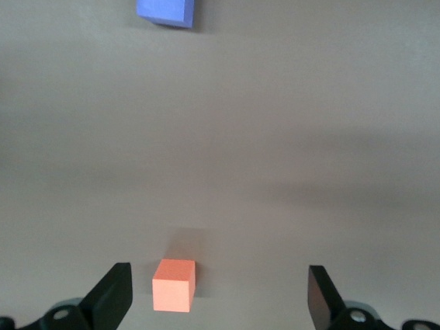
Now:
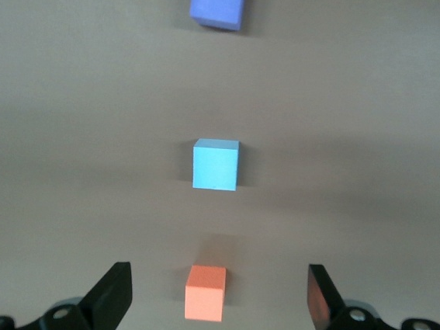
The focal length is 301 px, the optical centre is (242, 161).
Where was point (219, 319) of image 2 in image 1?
[187, 310]
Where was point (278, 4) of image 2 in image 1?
[229, 0]
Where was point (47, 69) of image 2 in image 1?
[7, 71]
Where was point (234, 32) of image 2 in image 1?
[187, 29]
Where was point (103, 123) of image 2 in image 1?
[66, 122]
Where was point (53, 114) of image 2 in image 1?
[17, 115]
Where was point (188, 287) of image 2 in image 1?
[155, 280]
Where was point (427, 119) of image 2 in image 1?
[384, 109]
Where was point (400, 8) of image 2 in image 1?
[350, 0]
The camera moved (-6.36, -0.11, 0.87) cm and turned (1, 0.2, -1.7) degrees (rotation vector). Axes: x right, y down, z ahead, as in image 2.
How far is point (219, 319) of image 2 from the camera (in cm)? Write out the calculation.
Match in image 1: (187, 310)
Lens distortion: small
Without the rotation = (187, 310) rotated by (-1, -0.2, 1.7) degrees = (181, 315)
Disparity in x = 181 − 219 = -38 px
Pixels from centre = 181 − 242 = -61 px
Depth = (focal length × move right − pixels from centre × move ahead) / disparity = (301 × (-6.36) − (-61) × 0.87) / (-38) = (-1914.36 − (-53.07)) / (-38) = -1861.29 / (-38) = 49.0 cm
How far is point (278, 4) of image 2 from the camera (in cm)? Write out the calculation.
Match in image 1: (229, 0)
Lens distortion: small
Without the rotation = (229, 0) rotated by (-1, -0.2, 1.7) degrees = (233, 6)
Disparity in x = 233 − 278 = -45 px
Pixels from centre = 233 − 242 = -9 px
Depth = (focal length × move right − pixels from centre × move ahead) / disparity = (301 × (-6.36) − (-9) × 0.87) / (-45) = (-1914.36 − (-7.83)) / (-45) = -1906.53 / (-45) = 42.4 cm
